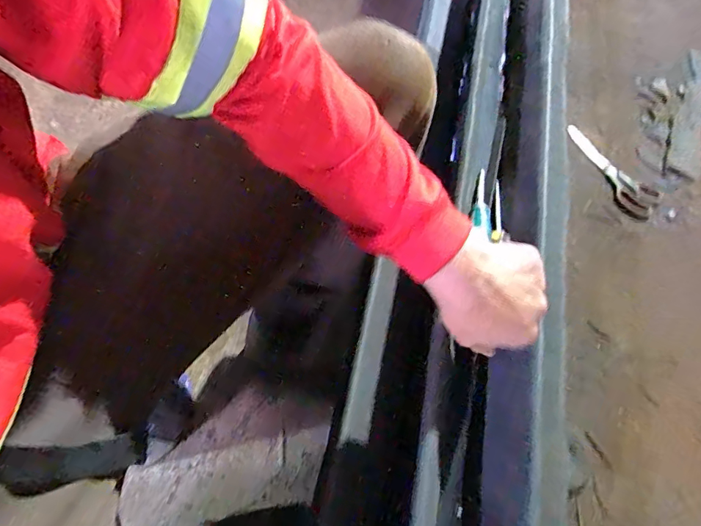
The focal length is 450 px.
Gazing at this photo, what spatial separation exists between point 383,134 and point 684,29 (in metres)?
1.144

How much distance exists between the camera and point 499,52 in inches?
24.88

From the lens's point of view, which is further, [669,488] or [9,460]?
[669,488]

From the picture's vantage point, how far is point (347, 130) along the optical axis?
0.972 feet

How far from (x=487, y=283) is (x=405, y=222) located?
0.073 m

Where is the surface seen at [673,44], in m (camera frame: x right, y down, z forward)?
(0.770, -0.521, 1.066)

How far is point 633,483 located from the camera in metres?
0.627

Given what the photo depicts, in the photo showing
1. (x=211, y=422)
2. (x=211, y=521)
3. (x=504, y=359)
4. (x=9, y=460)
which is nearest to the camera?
(x=9, y=460)

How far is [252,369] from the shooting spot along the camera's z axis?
0.690m

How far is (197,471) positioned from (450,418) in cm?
41.0

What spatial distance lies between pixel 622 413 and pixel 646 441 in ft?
0.148

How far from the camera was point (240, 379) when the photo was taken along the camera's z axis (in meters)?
0.687

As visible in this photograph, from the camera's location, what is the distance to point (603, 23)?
1.035 metres

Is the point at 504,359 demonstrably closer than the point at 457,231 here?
No

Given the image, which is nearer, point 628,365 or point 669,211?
point 628,365

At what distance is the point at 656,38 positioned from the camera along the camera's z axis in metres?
1.075

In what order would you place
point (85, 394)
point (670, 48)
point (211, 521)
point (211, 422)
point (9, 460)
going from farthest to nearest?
point (670, 48) → point (211, 422) → point (211, 521) → point (85, 394) → point (9, 460)

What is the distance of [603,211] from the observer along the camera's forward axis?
2.748 feet

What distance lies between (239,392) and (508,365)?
43.2 cm

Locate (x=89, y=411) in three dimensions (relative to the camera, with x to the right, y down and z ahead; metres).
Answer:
(-0.180, 0.103, 0.309)

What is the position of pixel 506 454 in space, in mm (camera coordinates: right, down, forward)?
(129, 158, 369)

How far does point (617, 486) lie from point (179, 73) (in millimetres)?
735

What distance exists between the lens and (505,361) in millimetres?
400
